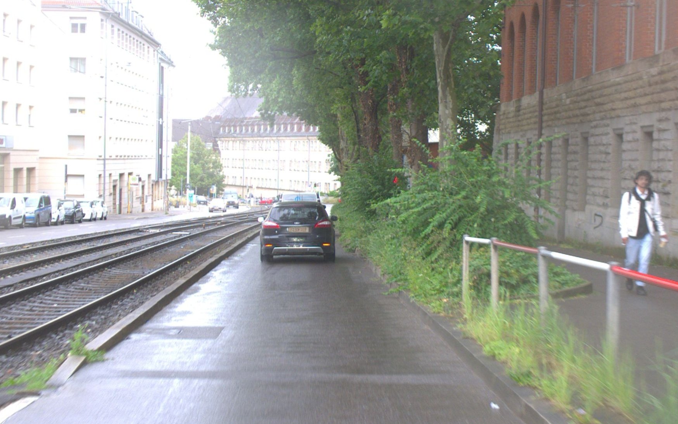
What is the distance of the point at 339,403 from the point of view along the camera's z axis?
398 inches

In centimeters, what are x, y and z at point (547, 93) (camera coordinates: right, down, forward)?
(650, -366, 4145)

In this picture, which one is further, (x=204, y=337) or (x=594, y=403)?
(x=204, y=337)

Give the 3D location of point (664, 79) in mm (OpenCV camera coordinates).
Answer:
(6410, -2596, 26210)

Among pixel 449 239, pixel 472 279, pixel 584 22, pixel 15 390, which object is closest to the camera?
pixel 15 390

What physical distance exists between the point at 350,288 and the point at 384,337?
24.9 ft

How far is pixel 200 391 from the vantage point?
10.6 metres

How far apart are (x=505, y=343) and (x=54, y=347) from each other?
16.0 feet

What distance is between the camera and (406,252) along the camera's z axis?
22.1 metres

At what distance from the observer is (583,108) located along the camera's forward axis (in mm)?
34976

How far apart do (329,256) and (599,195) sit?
22.4 ft

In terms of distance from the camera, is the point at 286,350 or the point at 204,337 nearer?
the point at 286,350

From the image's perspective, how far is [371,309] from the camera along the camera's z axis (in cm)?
1808

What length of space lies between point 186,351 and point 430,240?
842 cm

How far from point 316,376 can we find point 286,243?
64.3 feet

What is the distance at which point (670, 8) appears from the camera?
27.5 meters

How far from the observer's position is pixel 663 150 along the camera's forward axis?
27312 mm

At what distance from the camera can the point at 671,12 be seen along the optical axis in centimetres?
2748

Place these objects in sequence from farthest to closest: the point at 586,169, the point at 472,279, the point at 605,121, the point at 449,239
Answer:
the point at 586,169 → the point at 605,121 → the point at 449,239 → the point at 472,279

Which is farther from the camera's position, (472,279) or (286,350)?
(472,279)

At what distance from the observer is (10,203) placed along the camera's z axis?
65275 millimetres

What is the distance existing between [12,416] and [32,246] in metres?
27.7

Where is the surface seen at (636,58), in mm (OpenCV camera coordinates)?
(6769, -3462, 30281)
